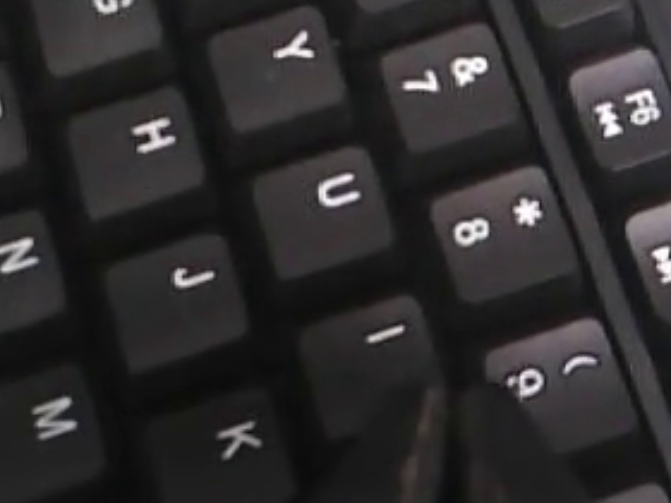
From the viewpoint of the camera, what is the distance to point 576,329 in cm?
13.2

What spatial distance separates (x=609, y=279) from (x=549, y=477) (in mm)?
46

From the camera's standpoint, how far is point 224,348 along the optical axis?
0.137m

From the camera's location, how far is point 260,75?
0.472 feet

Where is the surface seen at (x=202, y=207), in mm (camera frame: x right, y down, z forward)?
(-16, -5, 142)

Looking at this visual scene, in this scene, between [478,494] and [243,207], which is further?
[243,207]

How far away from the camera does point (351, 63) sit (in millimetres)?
145

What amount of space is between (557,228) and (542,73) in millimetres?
21

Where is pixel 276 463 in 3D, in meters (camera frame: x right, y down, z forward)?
(-0.006, 0.024, 0.133)

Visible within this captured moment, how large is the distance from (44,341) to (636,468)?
6.9 cm

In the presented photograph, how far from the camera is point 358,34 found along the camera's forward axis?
145 millimetres

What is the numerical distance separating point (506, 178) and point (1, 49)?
0.212ft

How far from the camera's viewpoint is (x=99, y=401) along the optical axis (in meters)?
0.138

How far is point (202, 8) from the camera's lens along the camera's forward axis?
0.148 meters

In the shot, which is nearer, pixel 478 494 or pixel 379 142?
pixel 478 494

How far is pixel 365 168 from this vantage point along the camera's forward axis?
0.140 m

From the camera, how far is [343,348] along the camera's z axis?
0.135m

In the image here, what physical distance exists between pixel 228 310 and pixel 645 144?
2.06 inches

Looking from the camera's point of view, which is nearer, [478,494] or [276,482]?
[478,494]

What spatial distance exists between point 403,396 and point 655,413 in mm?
35

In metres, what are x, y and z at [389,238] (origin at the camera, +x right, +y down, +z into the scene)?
(0.006, -0.002, 0.138)
